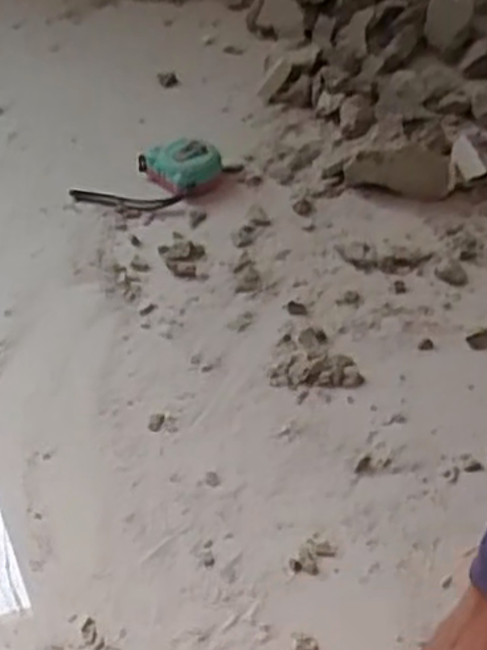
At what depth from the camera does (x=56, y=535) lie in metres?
0.593

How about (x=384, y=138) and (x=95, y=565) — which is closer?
(x=95, y=565)

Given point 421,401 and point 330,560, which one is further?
point 421,401

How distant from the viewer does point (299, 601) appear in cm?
56.0

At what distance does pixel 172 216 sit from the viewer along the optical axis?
86.9 centimetres

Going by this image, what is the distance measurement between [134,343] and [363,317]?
20.0cm

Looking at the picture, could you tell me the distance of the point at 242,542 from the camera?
0.594 metres

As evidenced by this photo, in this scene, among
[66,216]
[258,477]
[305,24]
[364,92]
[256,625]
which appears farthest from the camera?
[305,24]

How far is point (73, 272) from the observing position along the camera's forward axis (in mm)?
815

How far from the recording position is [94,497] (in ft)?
2.035

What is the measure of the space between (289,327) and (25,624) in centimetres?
33.4

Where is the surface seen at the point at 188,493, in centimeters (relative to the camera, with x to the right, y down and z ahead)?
(-4.0, 12.1, 62.2)

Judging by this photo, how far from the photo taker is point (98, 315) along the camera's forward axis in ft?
2.497

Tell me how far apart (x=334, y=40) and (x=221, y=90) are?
16.9 cm

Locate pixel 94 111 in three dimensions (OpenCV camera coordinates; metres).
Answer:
(-0.167, -0.235, 1.000)

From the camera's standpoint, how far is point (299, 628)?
21.44 inches

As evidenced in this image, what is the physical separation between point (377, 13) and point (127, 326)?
621 millimetres

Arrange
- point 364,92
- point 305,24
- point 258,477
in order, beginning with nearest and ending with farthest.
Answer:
1. point 258,477
2. point 364,92
3. point 305,24

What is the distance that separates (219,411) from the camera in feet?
2.239

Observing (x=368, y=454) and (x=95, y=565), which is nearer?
(x=95, y=565)

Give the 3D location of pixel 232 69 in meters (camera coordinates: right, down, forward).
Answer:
(-0.015, -0.305, 1.099)

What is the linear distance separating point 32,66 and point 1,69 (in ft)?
0.127

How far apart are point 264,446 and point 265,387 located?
0.063 m
